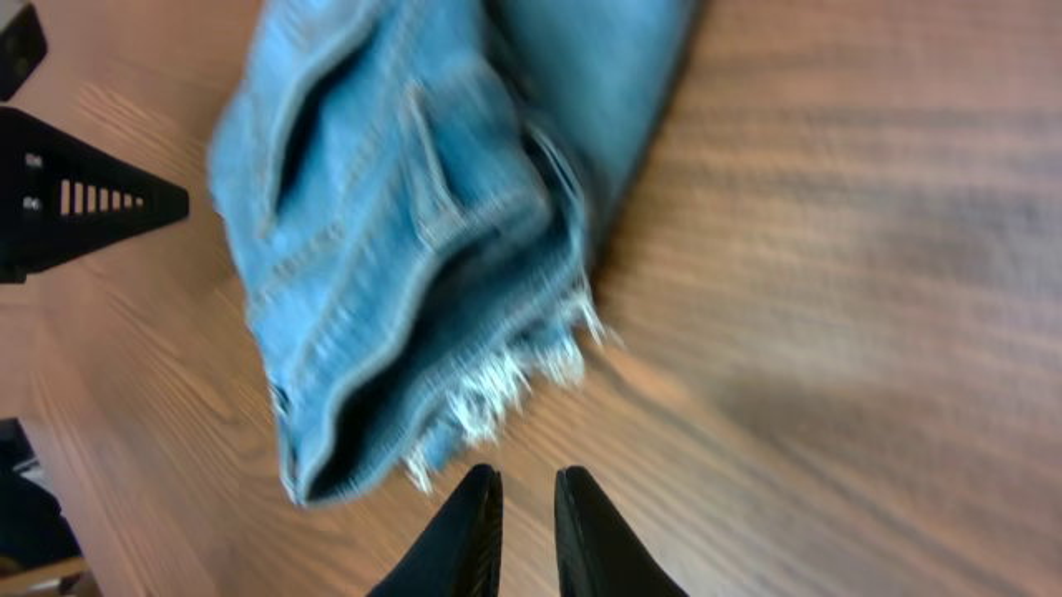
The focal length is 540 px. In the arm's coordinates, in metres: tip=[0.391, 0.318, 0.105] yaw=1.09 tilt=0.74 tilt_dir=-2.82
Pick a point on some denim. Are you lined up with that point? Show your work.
Denim: pixel (425, 155)
Going straight down, the gripper lands at: (702, 413)
Error right in the picture ≈ -0.071 m
Error up in the picture ≈ 0.086 m
Picture right, in the arm's axes = (cos(yaw), sin(yaw)) = (cos(1.09), sin(1.09)) = (0.462, 0.887)
Picture up, in the arm's axes = (-sin(yaw), cos(yaw)) = (-0.887, 0.462)
Move = error right × picture right + error up × picture up = -0.071 × (0.462, 0.887) + 0.086 × (-0.887, 0.462) = (-0.109, -0.023) m
Goal = tip + move = (0.391, 0.318) + (-0.109, -0.023) = (0.282, 0.295) m
Distance to move = √((-0.109)² + (-0.023)²) = 0.111 m
Lined up (within 0.02 m)? 0.111 ≥ 0.02, so no
